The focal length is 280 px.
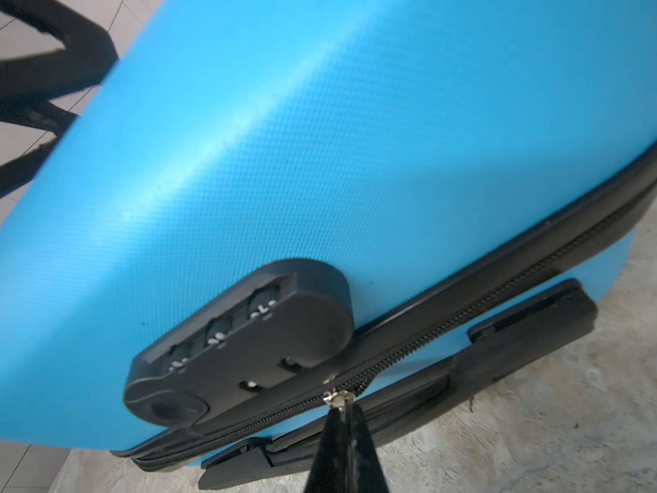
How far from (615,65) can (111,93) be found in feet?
0.379

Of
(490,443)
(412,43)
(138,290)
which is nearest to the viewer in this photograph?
(412,43)

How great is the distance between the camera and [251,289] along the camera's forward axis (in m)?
0.068

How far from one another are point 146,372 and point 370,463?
63 millimetres

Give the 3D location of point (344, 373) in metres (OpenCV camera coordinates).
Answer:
(0.006, 0.042, 0.094)

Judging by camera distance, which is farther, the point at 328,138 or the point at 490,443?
the point at 490,443

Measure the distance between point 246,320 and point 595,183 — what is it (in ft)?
0.308

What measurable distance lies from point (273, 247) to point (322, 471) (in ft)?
0.168

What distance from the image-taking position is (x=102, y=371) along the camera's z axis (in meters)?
0.086

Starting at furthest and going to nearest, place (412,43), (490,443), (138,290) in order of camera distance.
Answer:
1. (490,443)
2. (138,290)
3. (412,43)

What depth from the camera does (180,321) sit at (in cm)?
7.7

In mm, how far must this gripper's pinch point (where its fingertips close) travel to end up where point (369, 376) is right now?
18

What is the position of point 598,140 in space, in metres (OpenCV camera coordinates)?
(0.063, -0.023, 0.063)

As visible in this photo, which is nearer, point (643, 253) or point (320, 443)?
point (320, 443)

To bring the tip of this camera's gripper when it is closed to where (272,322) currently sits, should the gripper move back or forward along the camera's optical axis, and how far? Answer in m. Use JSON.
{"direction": "back", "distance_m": 0.025}

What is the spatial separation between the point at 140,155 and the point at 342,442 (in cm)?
8.3

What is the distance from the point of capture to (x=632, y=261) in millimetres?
151

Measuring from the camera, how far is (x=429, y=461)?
0.157 meters

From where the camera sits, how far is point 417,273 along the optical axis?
78 mm

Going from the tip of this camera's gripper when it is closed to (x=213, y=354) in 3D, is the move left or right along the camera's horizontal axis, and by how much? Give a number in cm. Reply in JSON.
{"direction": "left", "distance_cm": 3.2}

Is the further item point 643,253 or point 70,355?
point 643,253

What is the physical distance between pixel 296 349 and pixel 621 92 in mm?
92

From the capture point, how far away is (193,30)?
6.6 cm

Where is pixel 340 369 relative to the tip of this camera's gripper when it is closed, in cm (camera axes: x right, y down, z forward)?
(0.2, -1.7, 0.2)

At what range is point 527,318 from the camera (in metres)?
0.105

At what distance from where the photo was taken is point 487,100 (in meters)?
0.055

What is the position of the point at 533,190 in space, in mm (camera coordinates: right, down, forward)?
(51, -13, 67)
